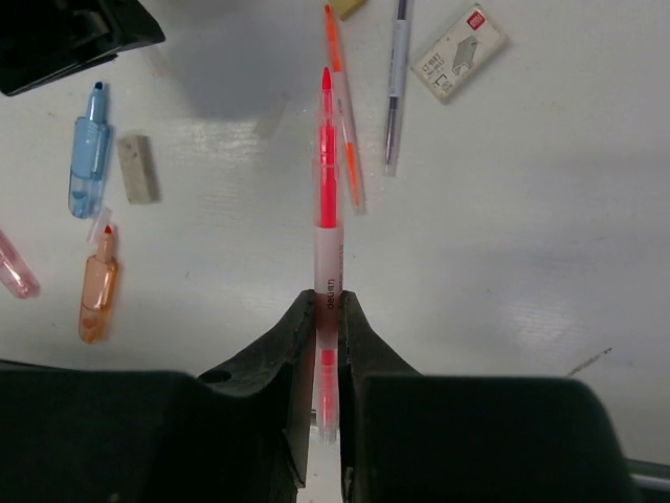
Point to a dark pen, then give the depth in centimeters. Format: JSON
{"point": [396, 85], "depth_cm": 27.7}
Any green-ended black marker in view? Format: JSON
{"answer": false}
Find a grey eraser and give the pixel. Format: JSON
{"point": [137, 167]}
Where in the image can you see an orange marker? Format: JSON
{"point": [97, 288]}
